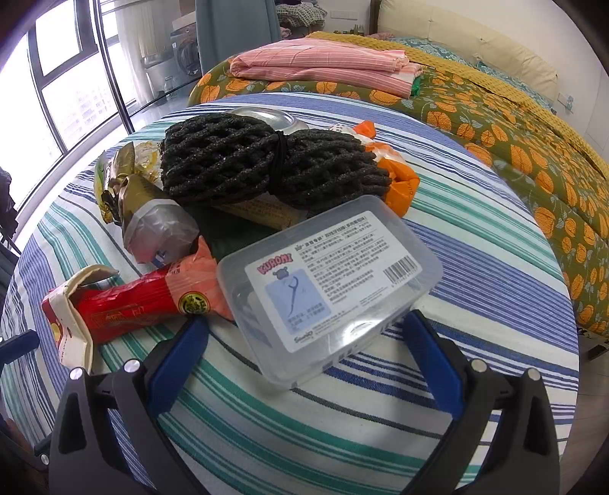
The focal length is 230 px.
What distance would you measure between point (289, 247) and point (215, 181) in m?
0.045

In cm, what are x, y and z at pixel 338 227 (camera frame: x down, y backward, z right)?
(-1.1, -10.4, 1.5)

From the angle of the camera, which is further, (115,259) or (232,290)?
(115,259)

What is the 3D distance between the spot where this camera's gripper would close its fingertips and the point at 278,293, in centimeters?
4.9

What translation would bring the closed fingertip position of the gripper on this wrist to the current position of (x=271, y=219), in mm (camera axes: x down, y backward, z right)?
(-55, -3, -20)

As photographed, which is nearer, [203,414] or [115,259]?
[203,414]

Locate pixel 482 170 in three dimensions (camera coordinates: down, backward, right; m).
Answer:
(-0.093, -0.196, 0.202)

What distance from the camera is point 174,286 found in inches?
3.68

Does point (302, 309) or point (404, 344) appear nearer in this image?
point (302, 309)

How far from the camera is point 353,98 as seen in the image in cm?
30.0

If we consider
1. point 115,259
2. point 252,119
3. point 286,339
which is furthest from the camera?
point 115,259

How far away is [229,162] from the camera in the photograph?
9.5cm

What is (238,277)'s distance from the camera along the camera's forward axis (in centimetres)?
9.0

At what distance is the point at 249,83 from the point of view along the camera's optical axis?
0.354 meters

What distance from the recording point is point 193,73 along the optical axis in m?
1.536

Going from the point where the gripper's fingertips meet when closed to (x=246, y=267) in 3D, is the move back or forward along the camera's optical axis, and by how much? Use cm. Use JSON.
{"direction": "back", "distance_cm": 3.7}

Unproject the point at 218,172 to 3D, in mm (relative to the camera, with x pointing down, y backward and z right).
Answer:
(-36, -95, -38)

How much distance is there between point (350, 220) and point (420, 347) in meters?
0.067

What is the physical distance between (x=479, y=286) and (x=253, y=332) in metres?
0.137

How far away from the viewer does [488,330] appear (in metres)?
0.102

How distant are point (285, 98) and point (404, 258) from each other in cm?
32.1

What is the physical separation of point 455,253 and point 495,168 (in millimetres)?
226

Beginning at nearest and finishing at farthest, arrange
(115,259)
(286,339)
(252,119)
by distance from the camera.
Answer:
(286,339) < (252,119) < (115,259)

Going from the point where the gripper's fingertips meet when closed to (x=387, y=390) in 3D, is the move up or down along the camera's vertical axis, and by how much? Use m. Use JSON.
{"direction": "down", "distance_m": 0.028}

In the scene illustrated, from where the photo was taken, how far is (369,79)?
283 millimetres

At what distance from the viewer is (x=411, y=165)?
0.625 feet

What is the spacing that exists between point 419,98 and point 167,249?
1.272 ft
